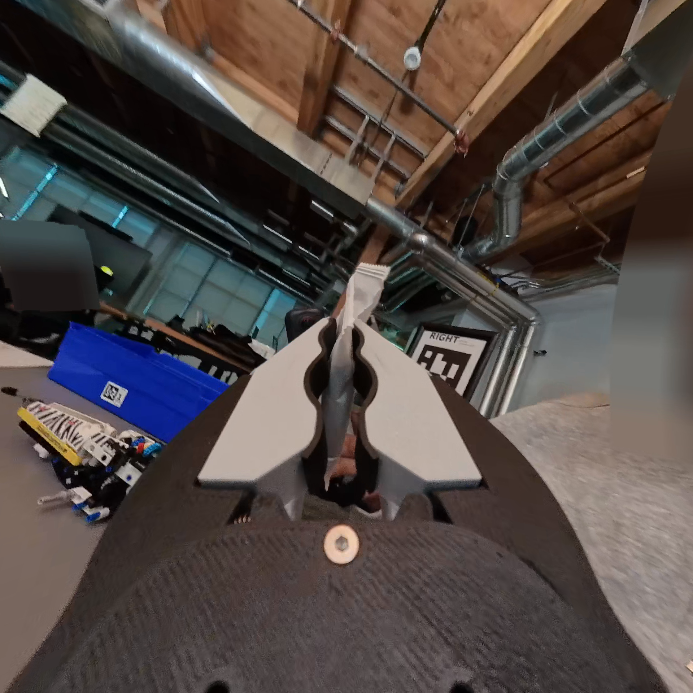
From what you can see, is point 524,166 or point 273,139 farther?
point 273,139

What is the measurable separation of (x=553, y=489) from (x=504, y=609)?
1.006 ft

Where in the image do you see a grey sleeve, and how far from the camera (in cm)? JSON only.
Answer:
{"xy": [581, 487], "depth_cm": 26.0}

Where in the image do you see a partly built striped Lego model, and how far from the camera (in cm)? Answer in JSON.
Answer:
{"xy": [71, 431], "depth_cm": 27.8}

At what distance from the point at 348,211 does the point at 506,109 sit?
1.483m

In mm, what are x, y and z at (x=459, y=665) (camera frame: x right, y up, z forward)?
(15, -42, 38)

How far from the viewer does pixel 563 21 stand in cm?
148.8

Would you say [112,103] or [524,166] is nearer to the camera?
[524,166]

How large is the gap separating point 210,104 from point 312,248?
2589mm

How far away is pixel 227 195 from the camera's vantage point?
456.9cm

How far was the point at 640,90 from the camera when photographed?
4.266 feet

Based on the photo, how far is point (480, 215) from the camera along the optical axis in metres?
3.316

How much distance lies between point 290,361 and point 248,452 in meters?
0.037

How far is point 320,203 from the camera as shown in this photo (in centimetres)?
307.9

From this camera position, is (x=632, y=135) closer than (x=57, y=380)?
No

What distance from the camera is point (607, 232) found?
2.692m

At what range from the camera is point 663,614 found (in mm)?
185

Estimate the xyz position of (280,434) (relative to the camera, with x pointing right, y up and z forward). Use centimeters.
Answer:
(-1.7, -2.2, 7.5)

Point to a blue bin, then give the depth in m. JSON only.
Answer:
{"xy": [150, 378], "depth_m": 0.482}

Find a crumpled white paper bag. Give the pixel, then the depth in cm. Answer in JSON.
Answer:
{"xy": [362, 296], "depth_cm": 13.1}

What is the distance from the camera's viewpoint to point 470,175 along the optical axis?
2.922 m
